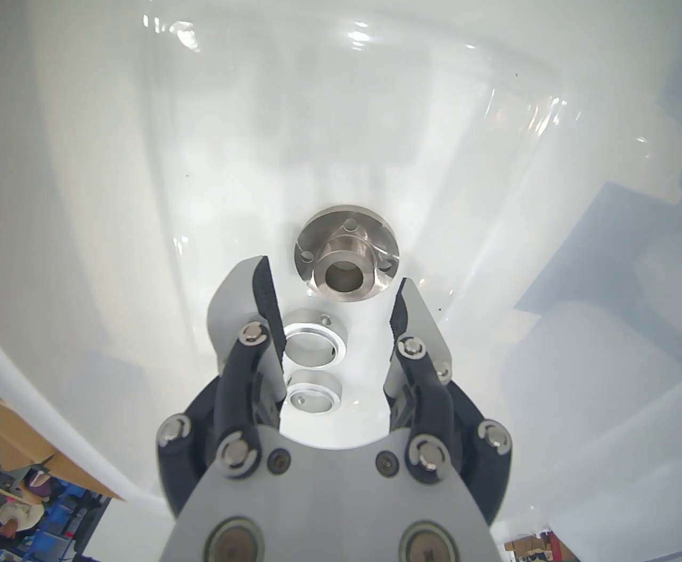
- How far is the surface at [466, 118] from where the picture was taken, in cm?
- roughly 10.1 centimetres
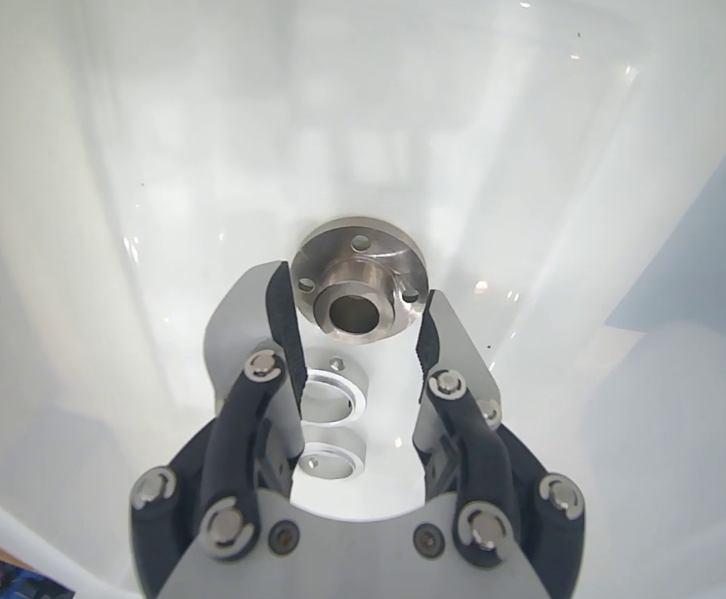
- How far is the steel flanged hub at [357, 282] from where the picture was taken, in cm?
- roughly 11.8 centimetres
